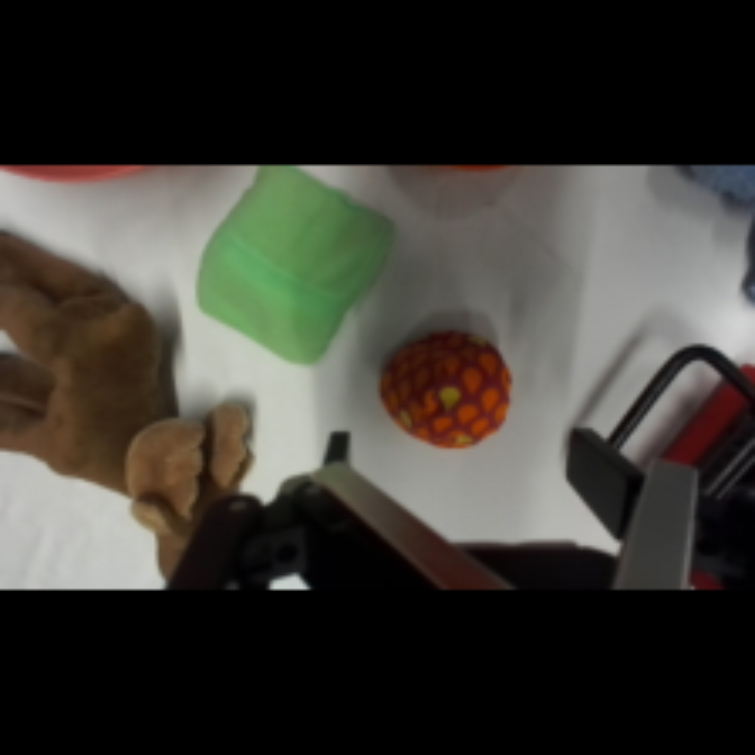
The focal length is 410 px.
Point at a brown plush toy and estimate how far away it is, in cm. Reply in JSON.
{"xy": [102, 396], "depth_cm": 22.2}
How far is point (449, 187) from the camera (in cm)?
23.2
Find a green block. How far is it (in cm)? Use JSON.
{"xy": [294, 261], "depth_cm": 20.4}
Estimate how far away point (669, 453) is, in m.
0.272
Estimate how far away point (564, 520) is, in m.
0.298
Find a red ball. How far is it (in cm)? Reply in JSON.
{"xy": [446, 389], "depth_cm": 21.2}
